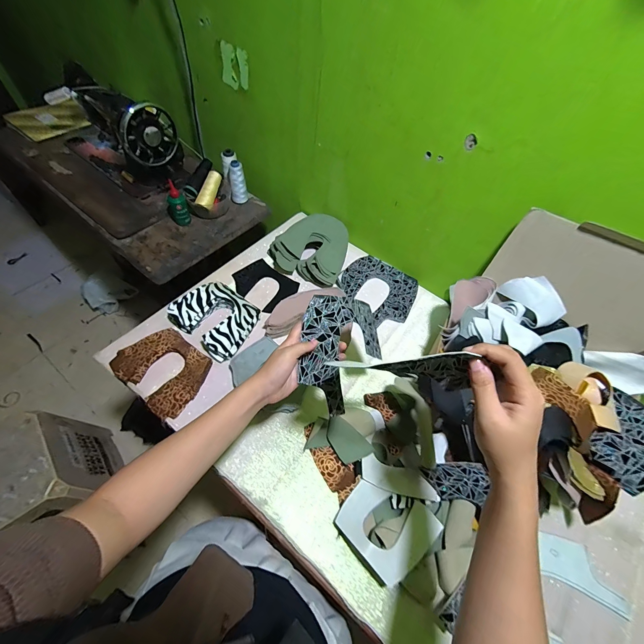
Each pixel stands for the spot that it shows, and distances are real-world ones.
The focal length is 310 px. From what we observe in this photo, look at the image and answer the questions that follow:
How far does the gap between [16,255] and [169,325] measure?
1585mm

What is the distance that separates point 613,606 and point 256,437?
59.6cm

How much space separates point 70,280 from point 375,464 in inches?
68.04

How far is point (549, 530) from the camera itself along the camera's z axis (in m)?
0.499

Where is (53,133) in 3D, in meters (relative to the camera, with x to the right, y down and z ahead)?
(-0.820, -0.577, 0.939)

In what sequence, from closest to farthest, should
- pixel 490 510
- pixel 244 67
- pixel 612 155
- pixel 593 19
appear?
pixel 490 510 < pixel 593 19 < pixel 612 155 < pixel 244 67

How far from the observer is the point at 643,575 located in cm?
47.8

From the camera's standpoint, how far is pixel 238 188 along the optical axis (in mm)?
839

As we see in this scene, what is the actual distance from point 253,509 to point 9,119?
4.359ft

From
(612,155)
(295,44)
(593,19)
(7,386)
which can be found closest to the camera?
(593,19)

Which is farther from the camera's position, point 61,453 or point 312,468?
point 61,453

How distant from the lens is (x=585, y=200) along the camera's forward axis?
18.39 inches

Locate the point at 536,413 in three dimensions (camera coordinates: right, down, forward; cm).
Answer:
(17.8, 7.6, 25.5)

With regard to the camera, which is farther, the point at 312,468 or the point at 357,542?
the point at 312,468

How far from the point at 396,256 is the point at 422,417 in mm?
415

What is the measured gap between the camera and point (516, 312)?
561mm

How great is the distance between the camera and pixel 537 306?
1.818ft

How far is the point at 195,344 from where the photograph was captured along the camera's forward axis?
65.2 centimetres

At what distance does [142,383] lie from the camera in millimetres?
596

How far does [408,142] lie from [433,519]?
0.654m

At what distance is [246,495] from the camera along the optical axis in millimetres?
500

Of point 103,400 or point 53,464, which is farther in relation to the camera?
point 103,400

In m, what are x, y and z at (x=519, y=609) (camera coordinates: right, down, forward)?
(0.155, 0.226, 0.241)
